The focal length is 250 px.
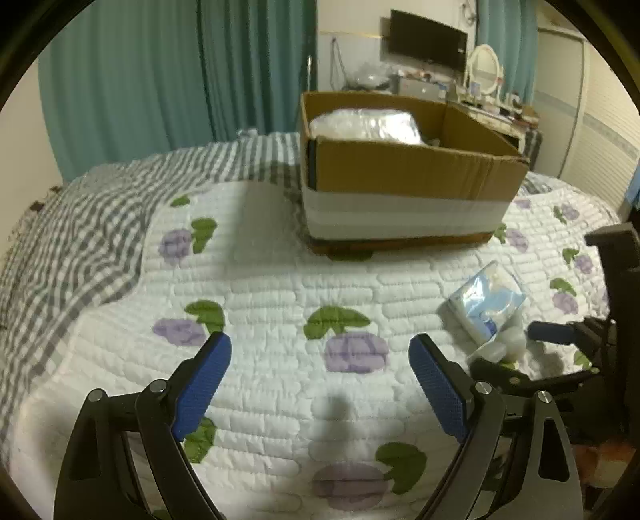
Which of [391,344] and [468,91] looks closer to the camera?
[391,344]

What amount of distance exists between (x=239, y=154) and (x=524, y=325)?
1.480 feet

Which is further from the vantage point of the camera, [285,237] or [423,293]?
[285,237]

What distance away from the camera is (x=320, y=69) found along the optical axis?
141.9cm

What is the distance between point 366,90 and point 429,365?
176.7cm

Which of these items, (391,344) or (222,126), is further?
(222,126)

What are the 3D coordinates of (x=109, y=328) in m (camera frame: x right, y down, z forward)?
(-0.188, 0.053, 0.159)

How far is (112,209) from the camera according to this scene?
0.743 feet

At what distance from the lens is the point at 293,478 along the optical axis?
0.337ft

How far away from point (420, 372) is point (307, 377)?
0.082 m

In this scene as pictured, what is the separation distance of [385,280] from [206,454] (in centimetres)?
18.8

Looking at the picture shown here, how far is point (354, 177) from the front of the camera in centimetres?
15.6

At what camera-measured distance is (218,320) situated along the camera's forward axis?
0.183m

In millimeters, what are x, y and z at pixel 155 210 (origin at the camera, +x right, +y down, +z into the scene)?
(-201, -73, 250)

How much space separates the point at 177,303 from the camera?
19.1cm

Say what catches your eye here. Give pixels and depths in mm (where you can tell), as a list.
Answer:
- cardboard box (400, 168): 151 mm
- grey checked sheet (80, 224)
- pack (488, 296): 171 mm
- dressing table (496, 112): 1302 mm

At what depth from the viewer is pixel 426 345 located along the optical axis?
0.316 ft

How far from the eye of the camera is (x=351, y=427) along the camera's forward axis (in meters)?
0.124
